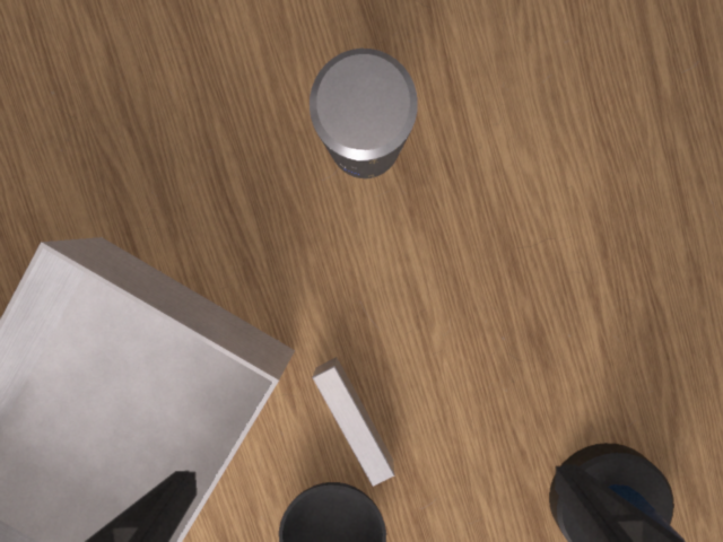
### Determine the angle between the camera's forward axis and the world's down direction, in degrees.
about 6°

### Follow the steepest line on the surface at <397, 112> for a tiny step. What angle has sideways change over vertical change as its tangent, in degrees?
about 90°

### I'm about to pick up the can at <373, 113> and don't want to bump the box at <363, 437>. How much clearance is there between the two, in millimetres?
about 139 millimetres

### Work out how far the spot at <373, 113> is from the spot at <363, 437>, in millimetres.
about 240 millimetres

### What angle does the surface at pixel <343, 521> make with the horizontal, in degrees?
about 0°

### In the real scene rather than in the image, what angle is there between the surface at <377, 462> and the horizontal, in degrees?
about 1°

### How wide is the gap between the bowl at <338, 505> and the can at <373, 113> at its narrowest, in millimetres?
about 230 millimetres

